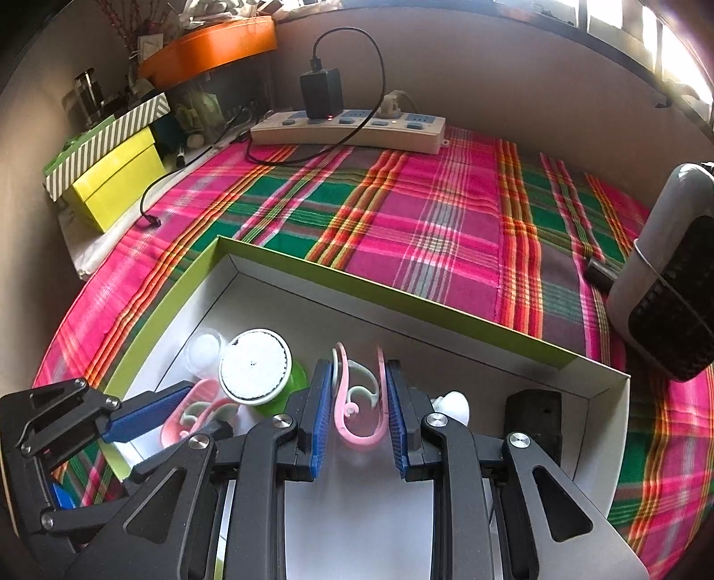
<question>Of the two, point <203, 94> and point <375, 192>, which one is farther back?
(A) point <203, 94>
(B) point <375, 192></question>
<answer>A</answer>
<question>how far between point <441, 73> and point <360, 208>
(A) 1217 mm
(B) 600 mm
(C) 296 mm</question>
<answer>C</answer>
<question>What's the distance from my viewpoint to point <348, 328>?
(A) 146 mm
(B) 277 mm</question>
<answer>A</answer>
<question>How far away from the viewer does point <299, 523> sit?
(A) 91 mm
(B) 159 mm</question>
<answer>A</answer>
<question>Between point <299, 523> and point <375, 192>, what's the distance?
(A) 234 mm
(B) 139 mm</question>
<answer>A</answer>
<question>Would you say point <359, 136> sits under 100 mm away from the camera?
(A) No
(B) Yes</question>
<answer>A</answer>
<question>Say whether point <441, 73> sits closer to the lens than point <360, 208> does.
(A) No
(B) Yes</question>
<answer>A</answer>
<question>How far would I have to move to get from point <359, 136> to point <203, 94> in a straight line?
(A) 112 mm
(B) 70 mm
(C) 181 mm
(D) 293 mm</question>
<answer>D</answer>
